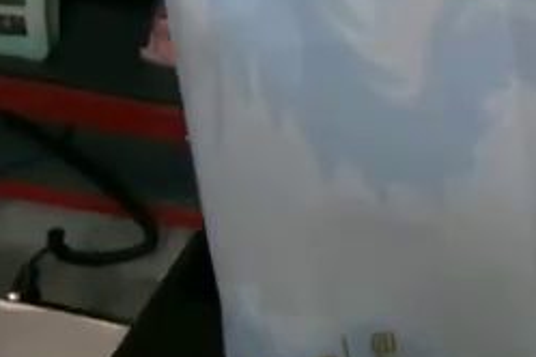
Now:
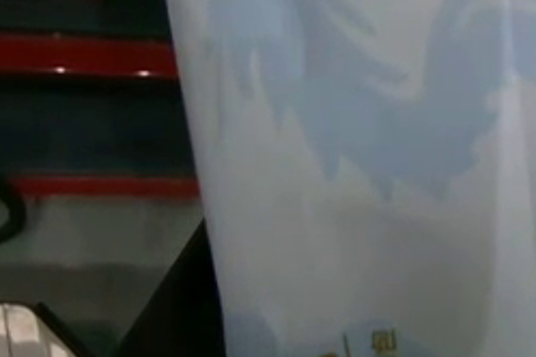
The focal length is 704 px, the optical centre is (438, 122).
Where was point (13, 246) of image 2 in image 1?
[144, 262]
